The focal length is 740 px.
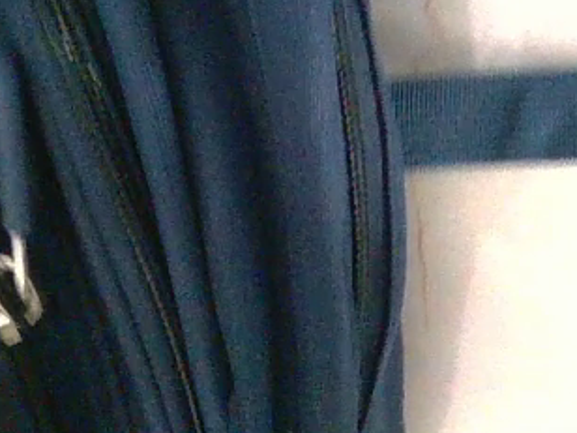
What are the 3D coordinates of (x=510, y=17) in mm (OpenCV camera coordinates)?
(57, -51, 184)

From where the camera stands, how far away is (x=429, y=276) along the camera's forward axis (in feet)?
0.675

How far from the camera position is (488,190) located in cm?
19.5

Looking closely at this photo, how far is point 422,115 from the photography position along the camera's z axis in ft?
0.631

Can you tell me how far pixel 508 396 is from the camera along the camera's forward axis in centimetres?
20.5

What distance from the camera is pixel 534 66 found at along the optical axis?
0.184 m

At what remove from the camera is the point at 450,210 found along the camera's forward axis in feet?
0.656

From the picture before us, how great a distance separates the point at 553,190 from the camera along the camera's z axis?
0.621 feet

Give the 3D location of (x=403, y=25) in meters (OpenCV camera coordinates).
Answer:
(0.031, -0.052, 0.193)

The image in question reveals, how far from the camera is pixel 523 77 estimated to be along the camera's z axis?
0.184 metres

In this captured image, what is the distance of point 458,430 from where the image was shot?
21.3 cm
